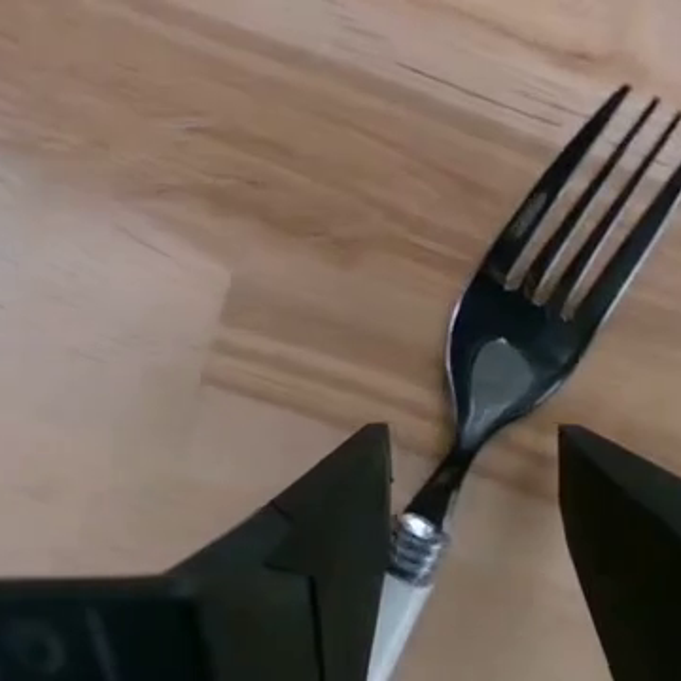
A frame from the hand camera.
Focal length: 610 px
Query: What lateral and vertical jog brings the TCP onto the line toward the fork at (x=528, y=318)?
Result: Right 0.8 centimeters, then up 2.1 centimeters.
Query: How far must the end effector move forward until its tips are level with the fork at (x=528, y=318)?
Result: 0.9 centimeters.
